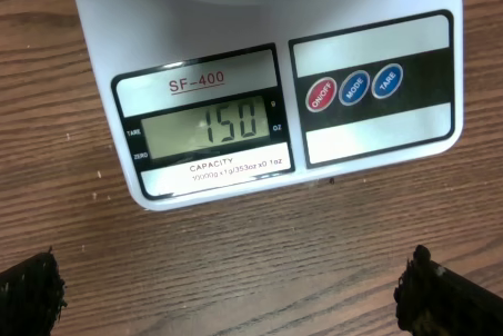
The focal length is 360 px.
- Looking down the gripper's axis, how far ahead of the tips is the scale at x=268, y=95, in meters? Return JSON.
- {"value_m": 0.07}
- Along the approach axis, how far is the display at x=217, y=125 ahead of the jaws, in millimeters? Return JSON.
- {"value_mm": 71}
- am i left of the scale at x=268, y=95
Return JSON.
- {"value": true}
